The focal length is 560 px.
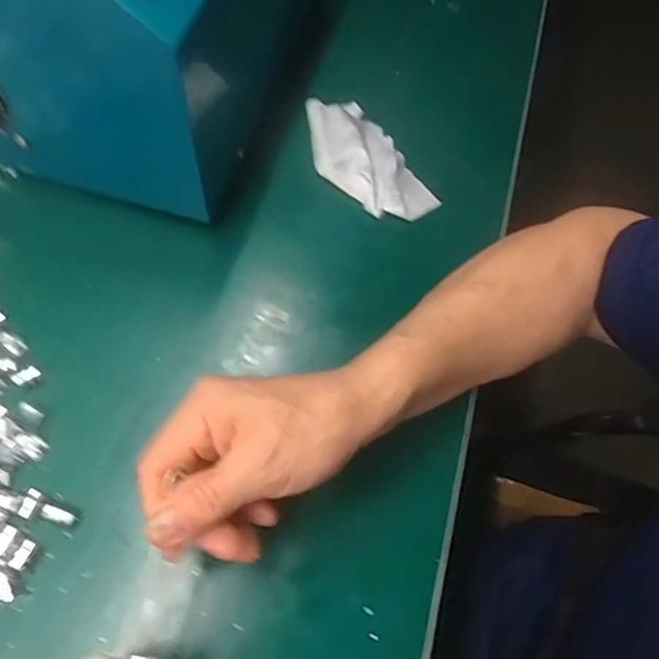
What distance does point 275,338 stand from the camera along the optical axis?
40.2 centimetres

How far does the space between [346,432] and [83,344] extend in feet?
0.685

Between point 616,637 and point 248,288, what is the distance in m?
0.313

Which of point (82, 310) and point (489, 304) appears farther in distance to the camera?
point (82, 310)

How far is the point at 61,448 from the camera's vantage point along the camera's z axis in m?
0.355

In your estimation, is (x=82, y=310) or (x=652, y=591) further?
(x=82, y=310)

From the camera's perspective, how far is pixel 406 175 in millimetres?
470

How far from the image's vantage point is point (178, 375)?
0.382 metres

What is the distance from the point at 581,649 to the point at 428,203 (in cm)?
32.9

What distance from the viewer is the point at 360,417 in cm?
28.5

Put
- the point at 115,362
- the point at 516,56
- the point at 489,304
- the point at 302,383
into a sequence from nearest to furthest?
the point at 302,383, the point at 489,304, the point at 115,362, the point at 516,56

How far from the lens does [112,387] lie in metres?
0.377

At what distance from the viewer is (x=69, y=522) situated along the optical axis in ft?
1.082

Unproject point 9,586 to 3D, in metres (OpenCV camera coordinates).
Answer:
(-0.176, 0.142, 0.310)

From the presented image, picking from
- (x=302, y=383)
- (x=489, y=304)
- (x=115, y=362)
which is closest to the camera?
(x=302, y=383)

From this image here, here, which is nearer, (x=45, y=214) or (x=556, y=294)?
(x=556, y=294)

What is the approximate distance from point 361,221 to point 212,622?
29.7 centimetres

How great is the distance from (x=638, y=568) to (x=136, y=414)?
315 millimetres

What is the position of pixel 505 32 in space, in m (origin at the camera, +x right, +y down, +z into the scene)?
(0.194, -0.328, 0.621)

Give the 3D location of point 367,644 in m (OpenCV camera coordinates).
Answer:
(0.021, 0.178, 0.318)

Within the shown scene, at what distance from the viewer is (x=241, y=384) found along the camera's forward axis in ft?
0.925

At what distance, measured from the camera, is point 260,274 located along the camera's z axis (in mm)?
420

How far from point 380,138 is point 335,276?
5.44 inches
